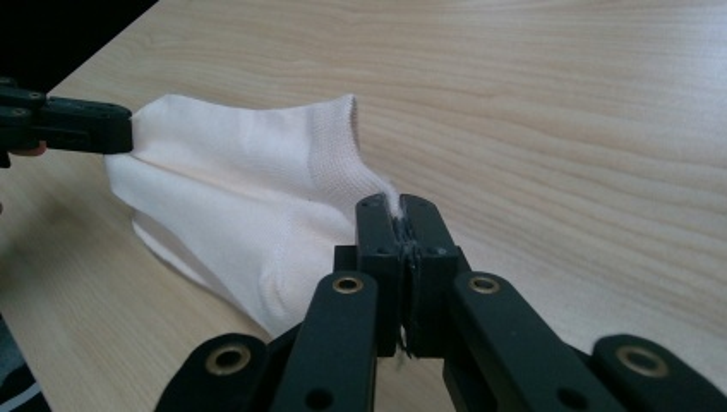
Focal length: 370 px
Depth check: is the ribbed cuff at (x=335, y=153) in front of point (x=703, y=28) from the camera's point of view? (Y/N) Y
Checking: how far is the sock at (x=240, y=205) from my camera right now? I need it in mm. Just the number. 173
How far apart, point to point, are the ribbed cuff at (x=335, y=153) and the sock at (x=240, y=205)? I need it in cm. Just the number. 5.5
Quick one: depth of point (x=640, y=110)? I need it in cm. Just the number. 17.1
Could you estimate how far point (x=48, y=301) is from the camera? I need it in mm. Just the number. 226
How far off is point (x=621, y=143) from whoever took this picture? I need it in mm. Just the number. 165
